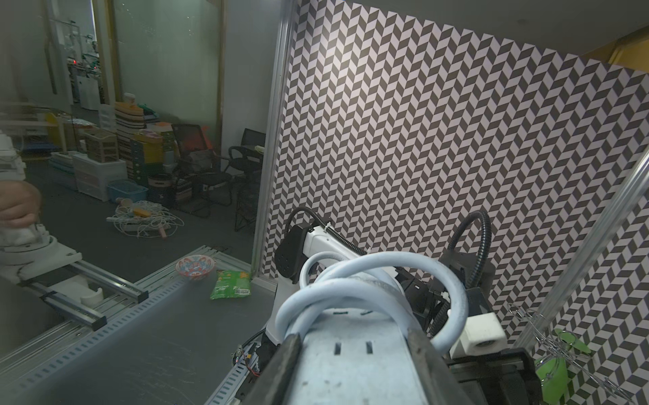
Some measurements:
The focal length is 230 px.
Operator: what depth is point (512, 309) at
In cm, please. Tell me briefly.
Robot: Seen from the camera, point (512, 309) lies at a depth of 71.6cm.
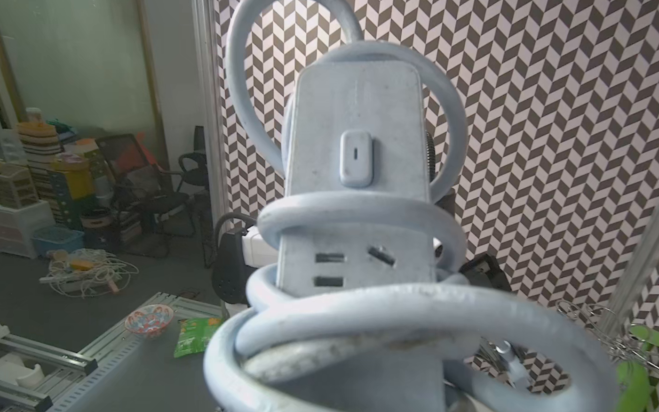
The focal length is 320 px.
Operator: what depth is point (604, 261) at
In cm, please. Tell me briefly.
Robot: Seen from the camera, point (604, 261) lies at a depth of 66.9cm.
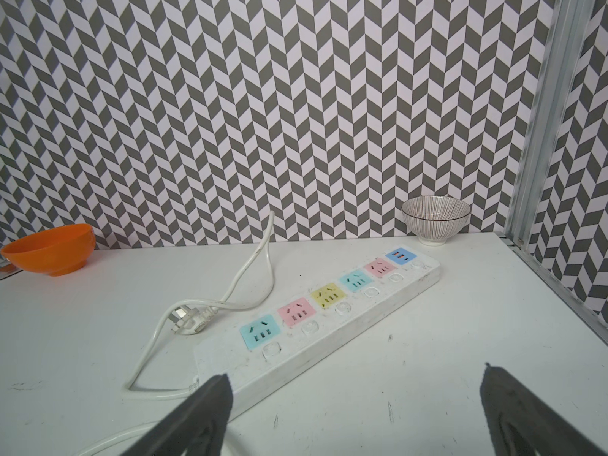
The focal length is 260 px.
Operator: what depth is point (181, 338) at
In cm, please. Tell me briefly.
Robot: Seen from the camera, point (181, 338) lies at a depth of 32.8cm.
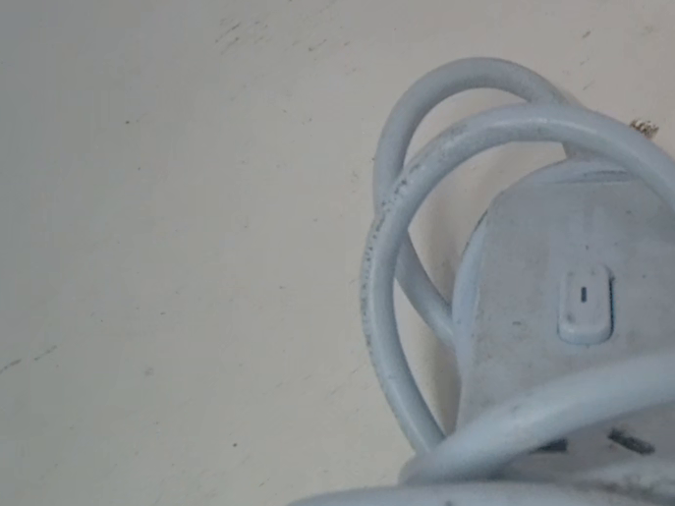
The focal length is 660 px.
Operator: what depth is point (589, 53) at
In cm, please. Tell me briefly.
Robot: Seen from the camera, point (589, 53) lies at a depth of 20.3cm.
